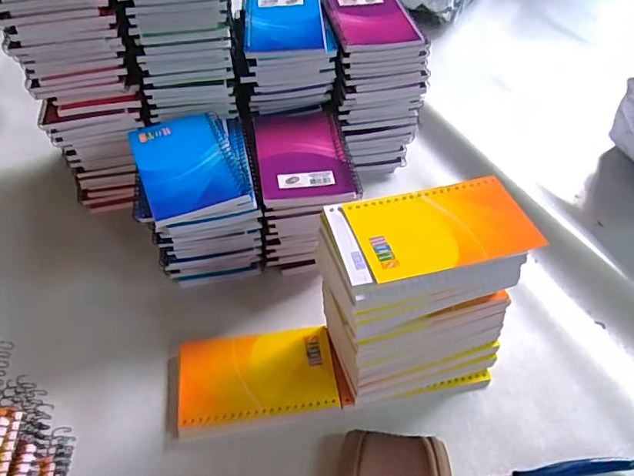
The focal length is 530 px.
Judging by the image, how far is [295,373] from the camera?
0.455 meters

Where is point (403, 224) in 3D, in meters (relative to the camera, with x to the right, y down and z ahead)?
(0.064, -0.010, 0.391)

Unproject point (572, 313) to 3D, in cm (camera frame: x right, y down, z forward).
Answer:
(24.6, 7.2, 51.4)

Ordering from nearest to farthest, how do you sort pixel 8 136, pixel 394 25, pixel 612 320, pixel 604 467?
1. pixel 604 467
2. pixel 612 320
3. pixel 394 25
4. pixel 8 136

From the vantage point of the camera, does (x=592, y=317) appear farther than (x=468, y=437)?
Yes

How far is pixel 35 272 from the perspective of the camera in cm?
53.7

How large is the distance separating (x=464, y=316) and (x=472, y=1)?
2.531ft

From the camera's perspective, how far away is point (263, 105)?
58.2 centimetres

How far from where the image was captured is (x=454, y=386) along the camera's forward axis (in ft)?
1.492

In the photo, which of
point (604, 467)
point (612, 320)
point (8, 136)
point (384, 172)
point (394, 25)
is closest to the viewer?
point (604, 467)

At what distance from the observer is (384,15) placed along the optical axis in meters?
0.582

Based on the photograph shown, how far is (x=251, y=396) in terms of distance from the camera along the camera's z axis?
1.449 feet

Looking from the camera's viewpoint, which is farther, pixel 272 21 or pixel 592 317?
pixel 272 21

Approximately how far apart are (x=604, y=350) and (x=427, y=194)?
236 mm

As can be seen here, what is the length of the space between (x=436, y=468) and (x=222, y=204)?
10.48 inches

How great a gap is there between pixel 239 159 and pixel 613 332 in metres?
0.384

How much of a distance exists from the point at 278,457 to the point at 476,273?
20.9 centimetres

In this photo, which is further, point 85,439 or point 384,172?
point 384,172

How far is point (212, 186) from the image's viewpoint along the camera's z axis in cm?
45.9

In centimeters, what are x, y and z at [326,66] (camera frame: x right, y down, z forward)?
(1.0, -17.5, 54.3)

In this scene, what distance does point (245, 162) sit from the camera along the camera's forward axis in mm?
501

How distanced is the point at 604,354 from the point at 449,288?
0.216m

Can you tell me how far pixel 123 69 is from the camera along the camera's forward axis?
51.3 centimetres
